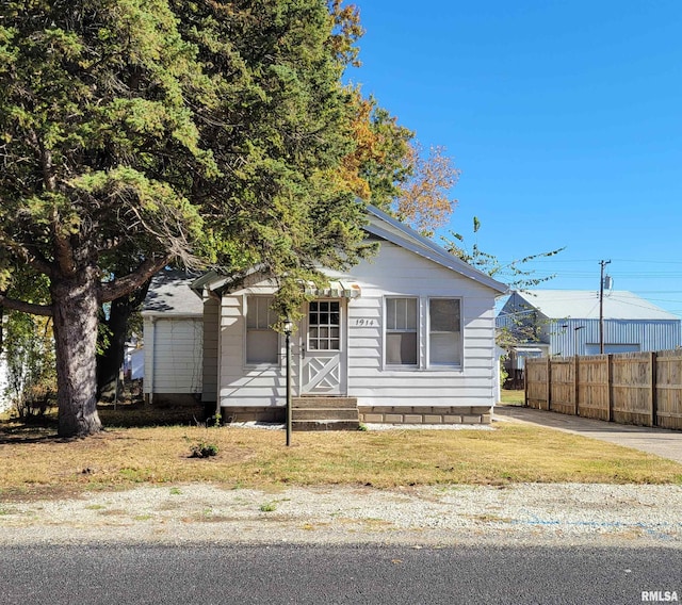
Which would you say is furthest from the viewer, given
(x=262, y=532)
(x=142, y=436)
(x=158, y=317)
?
(x=158, y=317)

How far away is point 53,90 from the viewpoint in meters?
9.10

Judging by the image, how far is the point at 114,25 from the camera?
8.86 m

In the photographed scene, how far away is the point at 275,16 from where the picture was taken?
443 inches

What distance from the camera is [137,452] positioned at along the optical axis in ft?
33.9

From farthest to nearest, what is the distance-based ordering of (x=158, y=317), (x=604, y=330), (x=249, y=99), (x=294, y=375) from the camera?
(x=604, y=330), (x=158, y=317), (x=294, y=375), (x=249, y=99)

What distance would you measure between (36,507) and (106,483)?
4.25 feet

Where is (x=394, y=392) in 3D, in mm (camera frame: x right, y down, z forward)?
(1154, 1931, 14789)

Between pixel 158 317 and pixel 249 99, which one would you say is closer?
pixel 249 99

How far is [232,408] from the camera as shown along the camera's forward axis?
14438 millimetres

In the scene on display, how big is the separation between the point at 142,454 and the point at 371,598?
6.51 m

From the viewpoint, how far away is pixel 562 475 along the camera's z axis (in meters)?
8.75

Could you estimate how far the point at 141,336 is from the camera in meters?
36.6

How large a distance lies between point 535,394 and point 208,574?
21.1m

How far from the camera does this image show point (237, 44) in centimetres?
1148

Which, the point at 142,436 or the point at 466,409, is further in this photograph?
the point at 466,409

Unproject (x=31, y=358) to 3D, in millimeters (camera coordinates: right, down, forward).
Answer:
(-6685, 1208, 14891)

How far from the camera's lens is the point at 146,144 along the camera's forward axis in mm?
10375

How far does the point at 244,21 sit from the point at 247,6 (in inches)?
10.7

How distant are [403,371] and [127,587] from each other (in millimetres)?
10584

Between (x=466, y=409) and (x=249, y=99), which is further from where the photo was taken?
(x=466, y=409)

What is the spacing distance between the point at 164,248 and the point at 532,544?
24.7 ft

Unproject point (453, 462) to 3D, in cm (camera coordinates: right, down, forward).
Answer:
(157, 224, 964)
